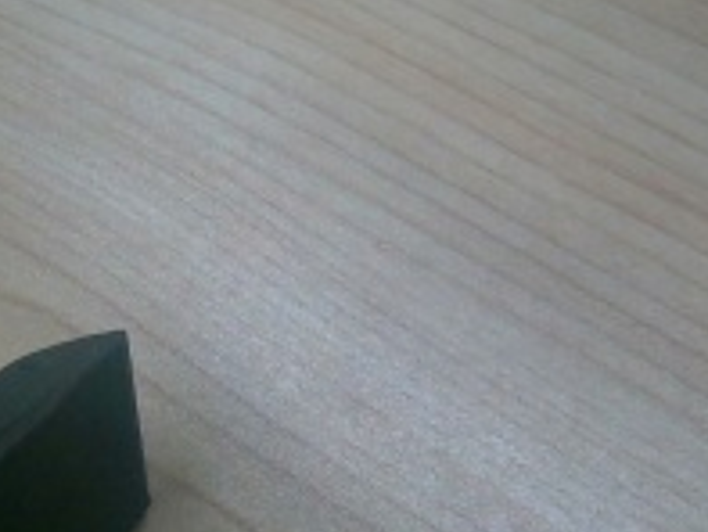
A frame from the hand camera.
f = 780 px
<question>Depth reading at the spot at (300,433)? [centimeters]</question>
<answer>Somewhere near 7 centimetres.</answer>
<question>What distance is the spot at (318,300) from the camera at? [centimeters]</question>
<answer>8 centimetres, roughly.</answer>
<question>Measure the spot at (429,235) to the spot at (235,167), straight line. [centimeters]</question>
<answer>About 2 centimetres.</answer>
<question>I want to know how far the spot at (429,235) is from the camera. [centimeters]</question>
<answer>Looks like 8 centimetres.</answer>
